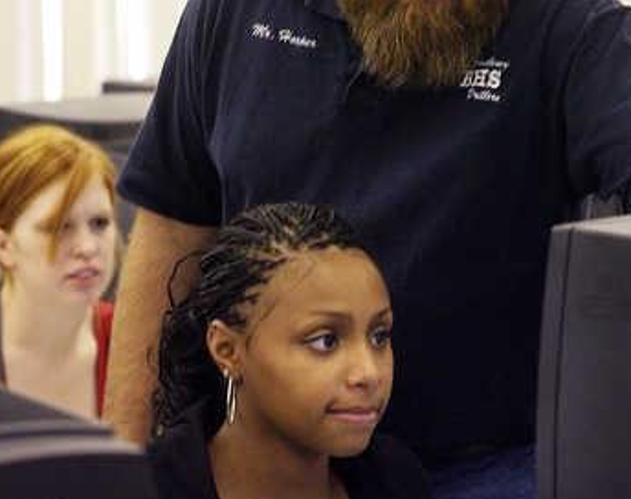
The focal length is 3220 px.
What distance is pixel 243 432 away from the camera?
3262mm

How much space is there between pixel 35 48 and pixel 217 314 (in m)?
9.91

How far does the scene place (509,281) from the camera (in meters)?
3.26

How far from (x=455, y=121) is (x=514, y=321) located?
212mm

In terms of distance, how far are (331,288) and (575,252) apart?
801mm

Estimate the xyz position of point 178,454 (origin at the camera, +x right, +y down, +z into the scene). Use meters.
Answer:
(-0.13, 0.20, 3.17)

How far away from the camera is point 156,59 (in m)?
12.1

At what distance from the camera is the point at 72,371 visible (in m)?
5.75

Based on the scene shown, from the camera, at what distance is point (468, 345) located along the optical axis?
324 centimetres

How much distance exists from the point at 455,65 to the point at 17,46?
10169 millimetres

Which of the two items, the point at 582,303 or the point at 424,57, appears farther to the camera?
the point at 424,57

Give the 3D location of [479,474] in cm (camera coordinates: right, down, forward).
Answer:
(17, 23, 325)

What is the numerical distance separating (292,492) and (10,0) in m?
10.1

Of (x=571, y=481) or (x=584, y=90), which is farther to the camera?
(x=584, y=90)

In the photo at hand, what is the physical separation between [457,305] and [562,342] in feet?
2.85

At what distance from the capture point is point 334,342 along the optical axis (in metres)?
3.15

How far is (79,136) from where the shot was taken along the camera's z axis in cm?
637

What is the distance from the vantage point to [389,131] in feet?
10.8

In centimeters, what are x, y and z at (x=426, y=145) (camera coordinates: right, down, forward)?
(11, -10, 325)

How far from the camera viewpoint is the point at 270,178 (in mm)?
3367
